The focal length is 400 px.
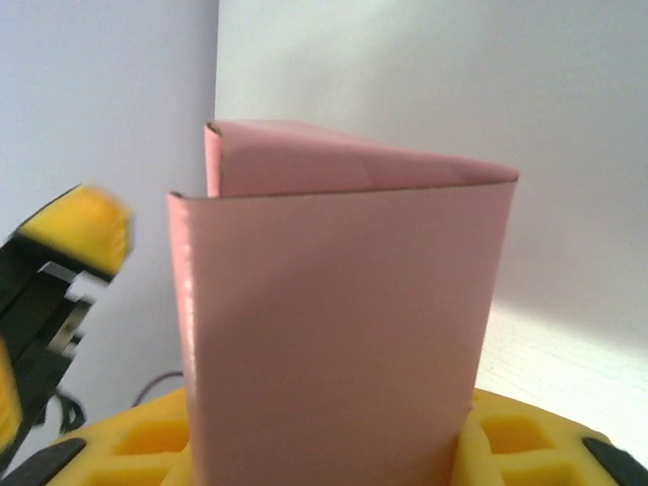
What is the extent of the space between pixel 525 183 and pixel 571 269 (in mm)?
42

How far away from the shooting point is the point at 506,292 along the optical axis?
0.610 feet

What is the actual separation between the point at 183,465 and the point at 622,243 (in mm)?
160

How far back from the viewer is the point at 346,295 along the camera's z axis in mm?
52

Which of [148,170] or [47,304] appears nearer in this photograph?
[47,304]

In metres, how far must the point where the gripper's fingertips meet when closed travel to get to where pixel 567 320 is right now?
0.12

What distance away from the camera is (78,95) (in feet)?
2.00

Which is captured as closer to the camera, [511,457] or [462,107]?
[511,457]

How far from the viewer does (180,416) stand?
0.07 m

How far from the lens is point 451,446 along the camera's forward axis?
0.06m

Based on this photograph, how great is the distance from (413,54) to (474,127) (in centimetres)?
7.1

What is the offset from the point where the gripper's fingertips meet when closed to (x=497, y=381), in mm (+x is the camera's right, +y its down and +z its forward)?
(81, 31, 95)

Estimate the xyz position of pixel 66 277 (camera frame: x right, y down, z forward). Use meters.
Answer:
(-0.172, 0.023, 0.259)

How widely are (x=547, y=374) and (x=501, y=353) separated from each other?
0.075 ft

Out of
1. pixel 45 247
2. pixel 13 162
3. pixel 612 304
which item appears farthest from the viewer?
pixel 13 162

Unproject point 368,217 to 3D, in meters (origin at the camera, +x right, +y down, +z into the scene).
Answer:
(0.005, -0.003, 0.050)

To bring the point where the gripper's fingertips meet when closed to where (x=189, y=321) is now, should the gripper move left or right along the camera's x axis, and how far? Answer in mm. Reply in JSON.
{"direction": "left", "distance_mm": 17}

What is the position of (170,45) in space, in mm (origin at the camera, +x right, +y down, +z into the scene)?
(-260, -330, 656)

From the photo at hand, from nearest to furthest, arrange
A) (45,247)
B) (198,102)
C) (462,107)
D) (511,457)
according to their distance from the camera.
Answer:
1. (511,457)
2. (462,107)
3. (45,247)
4. (198,102)

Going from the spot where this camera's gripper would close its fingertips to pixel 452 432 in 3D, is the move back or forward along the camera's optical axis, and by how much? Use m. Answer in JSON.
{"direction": "back", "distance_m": 0.029}

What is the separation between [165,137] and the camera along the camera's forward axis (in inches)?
26.71

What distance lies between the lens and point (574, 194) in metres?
0.16

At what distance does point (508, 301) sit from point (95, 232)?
9.13 inches

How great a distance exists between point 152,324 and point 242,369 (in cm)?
75.1

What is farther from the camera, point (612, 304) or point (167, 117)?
point (167, 117)

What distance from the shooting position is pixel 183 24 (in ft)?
2.17

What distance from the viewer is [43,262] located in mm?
251
